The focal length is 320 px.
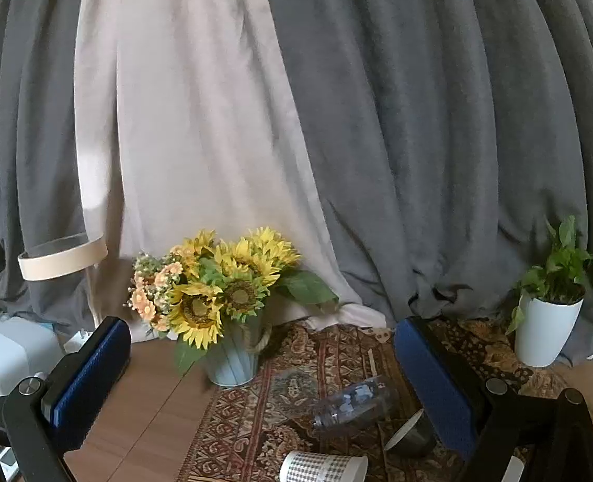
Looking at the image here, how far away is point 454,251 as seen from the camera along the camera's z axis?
549 millimetres

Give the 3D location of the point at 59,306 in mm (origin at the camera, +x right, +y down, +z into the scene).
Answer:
(-640, 190, 691)

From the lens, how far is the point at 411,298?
2.002ft

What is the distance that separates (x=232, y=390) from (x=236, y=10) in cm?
67.0

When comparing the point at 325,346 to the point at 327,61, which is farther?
the point at 325,346

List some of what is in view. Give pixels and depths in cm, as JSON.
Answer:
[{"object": "checked paper cup", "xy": [323, 478], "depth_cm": 29.3}]

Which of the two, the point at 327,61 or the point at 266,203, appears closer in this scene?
the point at 327,61

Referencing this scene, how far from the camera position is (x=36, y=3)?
424 mm

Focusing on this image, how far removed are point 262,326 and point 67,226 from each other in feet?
1.779

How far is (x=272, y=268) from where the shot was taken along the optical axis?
496mm

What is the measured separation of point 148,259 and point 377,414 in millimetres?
414

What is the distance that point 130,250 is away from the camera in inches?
26.91

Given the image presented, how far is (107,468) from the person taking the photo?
1.058ft

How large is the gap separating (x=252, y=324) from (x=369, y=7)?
55.6 cm

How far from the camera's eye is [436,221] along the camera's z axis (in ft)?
1.819

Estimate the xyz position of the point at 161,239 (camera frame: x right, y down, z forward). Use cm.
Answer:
(-26.1, 0.0, 58.4)

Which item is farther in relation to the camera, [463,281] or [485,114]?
[463,281]

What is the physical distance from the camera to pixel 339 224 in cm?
64.2
